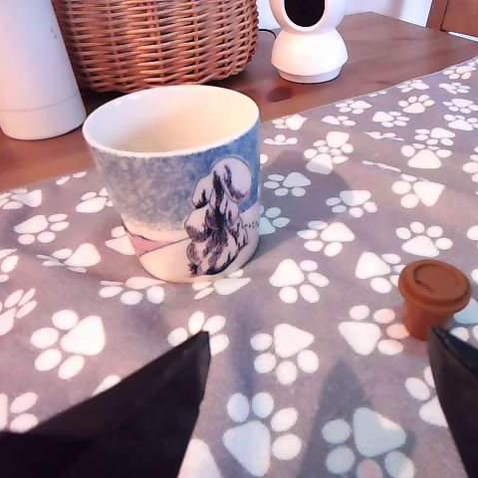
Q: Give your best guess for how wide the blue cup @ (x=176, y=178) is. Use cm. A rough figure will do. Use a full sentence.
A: The blue cup @ (x=176, y=178) is approximately 7 cm in width.
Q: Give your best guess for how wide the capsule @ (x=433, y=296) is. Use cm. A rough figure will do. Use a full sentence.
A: The capsule @ (x=433, y=296) is approximately 3 cm in width.
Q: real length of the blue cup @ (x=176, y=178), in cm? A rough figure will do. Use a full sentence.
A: At its longest, the blue cup @ (x=176, y=178) measures roughly 10 cm.
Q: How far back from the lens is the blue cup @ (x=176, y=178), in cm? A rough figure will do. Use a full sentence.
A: The distance from the camera to the blue cup @ (x=176, y=178) is 19 cm.
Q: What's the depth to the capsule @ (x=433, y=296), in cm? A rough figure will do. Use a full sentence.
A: The camera sees the capsule @ (x=433, y=296) at a depth of 19 cm.
